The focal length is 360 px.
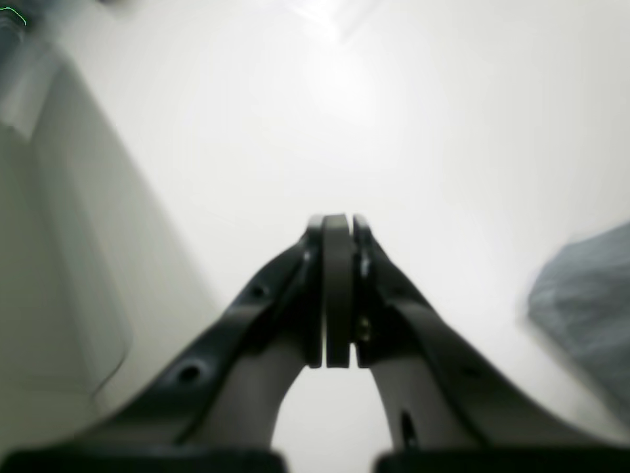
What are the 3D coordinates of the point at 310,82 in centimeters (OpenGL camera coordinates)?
(-0.4, 18.0, -41.9)

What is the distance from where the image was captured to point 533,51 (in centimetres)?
28.7

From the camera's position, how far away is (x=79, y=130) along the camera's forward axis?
0.66 meters

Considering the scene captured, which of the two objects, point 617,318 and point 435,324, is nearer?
point 435,324

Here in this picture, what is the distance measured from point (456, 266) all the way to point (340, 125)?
0.632 feet

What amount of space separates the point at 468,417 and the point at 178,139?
53.7 cm

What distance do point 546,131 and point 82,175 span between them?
2.123ft

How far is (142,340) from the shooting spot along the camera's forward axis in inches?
17.18

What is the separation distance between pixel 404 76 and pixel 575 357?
28.0cm

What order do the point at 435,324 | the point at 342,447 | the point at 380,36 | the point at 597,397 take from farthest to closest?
the point at 380,36
the point at 342,447
the point at 597,397
the point at 435,324

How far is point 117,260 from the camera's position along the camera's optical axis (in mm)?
507

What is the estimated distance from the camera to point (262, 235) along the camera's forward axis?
38.6 centimetres

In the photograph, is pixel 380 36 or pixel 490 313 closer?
pixel 490 313

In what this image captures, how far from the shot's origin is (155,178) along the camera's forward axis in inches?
20.32

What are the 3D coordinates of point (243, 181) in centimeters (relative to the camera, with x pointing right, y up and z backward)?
(-8.3, 6.4, -42.5)

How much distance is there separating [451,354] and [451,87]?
0.31 meters

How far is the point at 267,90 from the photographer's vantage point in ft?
1.48

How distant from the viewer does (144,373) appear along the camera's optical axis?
41.2cm

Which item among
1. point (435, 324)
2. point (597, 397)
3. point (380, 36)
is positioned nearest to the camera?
point (435, 324)

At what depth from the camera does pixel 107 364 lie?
0.44 m

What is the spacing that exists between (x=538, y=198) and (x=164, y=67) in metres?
0.58

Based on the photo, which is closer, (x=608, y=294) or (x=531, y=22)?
(x=608, y=294)

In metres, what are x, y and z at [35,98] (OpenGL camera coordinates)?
(-0.596, 0.295, -0.787)
